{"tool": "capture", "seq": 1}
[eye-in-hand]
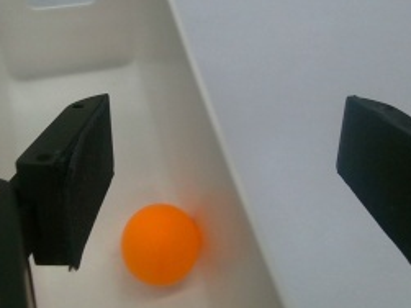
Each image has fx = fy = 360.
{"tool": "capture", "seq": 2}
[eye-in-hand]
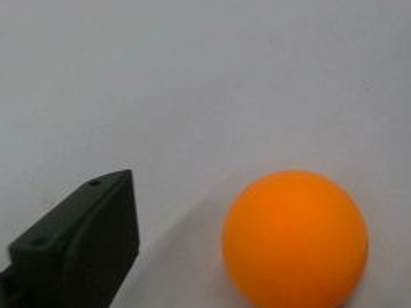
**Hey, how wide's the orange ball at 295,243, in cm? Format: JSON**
{"estimate_cm": 3.9}

